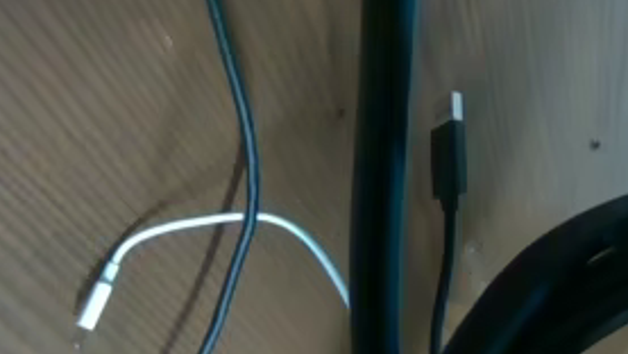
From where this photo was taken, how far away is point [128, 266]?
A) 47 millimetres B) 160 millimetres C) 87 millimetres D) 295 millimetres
D
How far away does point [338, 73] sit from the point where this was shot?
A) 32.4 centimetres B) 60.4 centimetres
A
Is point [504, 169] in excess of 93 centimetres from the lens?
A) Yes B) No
B
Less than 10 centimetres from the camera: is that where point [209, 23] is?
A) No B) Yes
A
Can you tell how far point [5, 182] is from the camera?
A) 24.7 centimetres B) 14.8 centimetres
A
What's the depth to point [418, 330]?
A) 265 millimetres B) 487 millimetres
B
